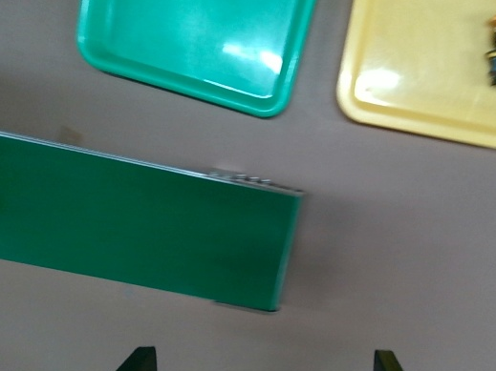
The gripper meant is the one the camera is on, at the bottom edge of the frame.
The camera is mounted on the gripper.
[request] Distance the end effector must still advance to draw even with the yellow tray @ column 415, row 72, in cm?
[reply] 31.3
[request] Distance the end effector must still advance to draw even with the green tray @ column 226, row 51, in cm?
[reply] 31.3
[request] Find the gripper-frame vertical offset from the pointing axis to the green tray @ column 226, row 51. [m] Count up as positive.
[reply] 0.236
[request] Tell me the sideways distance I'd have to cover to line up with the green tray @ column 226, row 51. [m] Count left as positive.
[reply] 0.068
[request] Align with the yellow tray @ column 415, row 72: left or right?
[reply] right
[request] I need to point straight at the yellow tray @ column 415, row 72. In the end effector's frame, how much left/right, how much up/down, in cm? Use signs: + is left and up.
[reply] (-16.4, 21.1)
